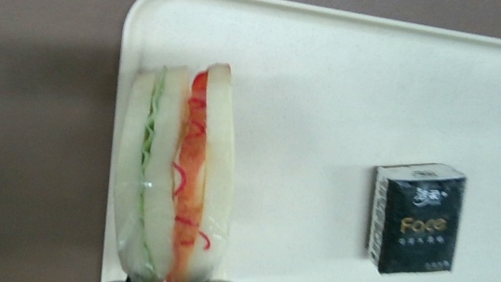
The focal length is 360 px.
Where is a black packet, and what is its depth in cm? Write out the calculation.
Position in the image: (414, 219)
Edges: (411, 273), (421, 165)
Size in the image = sqrt((421 - 411)^2 + (273 - 165)^2) = 108 px
True size: about 7.5 cm
Distance from the camera = focal length * true size / size in the image = 360 * 7.5 / 108 = 25.0 cm
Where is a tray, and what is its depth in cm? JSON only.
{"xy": [310, 82], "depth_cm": 24.0}
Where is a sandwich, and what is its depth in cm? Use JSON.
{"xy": [175, 185], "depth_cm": 13.5}
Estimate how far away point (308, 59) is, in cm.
23.7
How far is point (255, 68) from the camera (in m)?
0.234
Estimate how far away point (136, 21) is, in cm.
22.3
